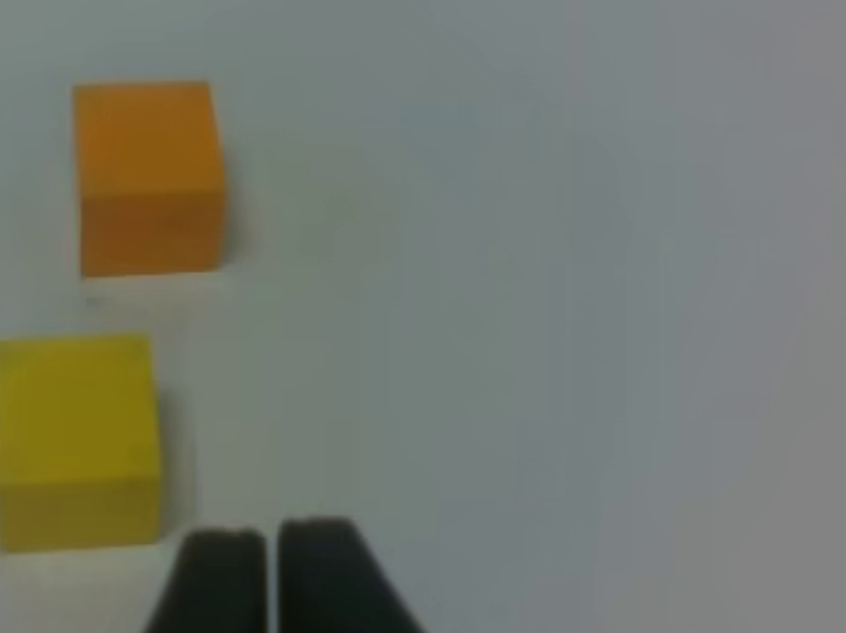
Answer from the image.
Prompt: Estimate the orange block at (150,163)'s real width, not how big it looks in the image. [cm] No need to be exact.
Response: 4 cm.

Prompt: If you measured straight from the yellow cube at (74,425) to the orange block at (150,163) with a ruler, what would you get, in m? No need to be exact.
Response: 0.09 m.

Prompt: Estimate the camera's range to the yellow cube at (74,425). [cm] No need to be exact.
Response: 36 cm.

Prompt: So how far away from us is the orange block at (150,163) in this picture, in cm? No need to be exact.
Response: 41 cm.

